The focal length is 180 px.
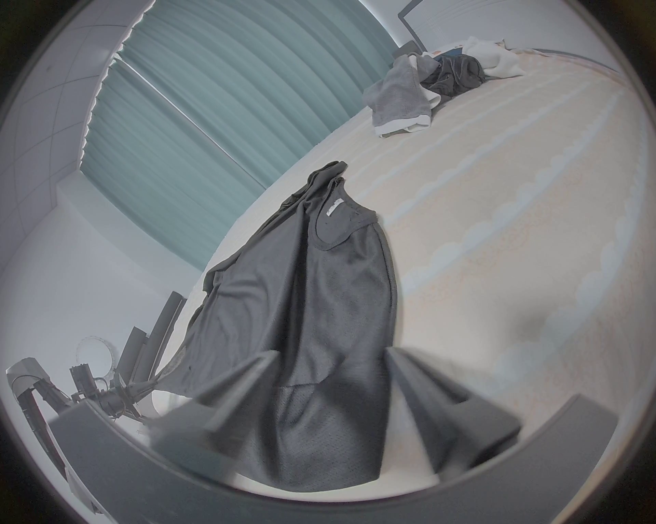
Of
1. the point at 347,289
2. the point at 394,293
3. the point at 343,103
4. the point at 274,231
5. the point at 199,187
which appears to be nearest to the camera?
the point at 394,293

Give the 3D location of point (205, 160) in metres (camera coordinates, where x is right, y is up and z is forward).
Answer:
(-1.141, 0.962, 1.315)

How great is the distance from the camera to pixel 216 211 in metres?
1.71

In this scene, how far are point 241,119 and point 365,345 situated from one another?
1773 millimetres

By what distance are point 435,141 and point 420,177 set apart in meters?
0.09

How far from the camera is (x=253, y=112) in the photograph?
3.629 ft

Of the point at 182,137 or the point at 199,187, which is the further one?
the point at 199,187

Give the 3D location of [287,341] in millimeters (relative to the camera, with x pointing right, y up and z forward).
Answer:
(-36, -72, 151)

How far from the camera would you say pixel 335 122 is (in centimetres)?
122.1

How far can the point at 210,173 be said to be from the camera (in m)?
1.41

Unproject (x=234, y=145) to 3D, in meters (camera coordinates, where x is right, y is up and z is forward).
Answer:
(-0.814, 1.028, 1.275)

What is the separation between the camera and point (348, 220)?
20.3cm

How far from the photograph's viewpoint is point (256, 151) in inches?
52.74

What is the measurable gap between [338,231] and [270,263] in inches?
5.57

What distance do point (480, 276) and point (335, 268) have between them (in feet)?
0.39

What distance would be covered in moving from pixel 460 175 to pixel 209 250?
256.2 cm

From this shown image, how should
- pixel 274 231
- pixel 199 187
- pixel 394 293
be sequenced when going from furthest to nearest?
pixel 199 187 → pixel 274 231 → pixel 394 293

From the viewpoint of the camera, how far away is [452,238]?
10.7 centimetres

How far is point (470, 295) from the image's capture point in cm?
8.1

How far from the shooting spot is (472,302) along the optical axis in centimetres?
7.9

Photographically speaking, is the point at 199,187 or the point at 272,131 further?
the point at 199,187

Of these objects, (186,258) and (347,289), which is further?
(186,258)

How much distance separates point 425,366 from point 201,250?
2.63m
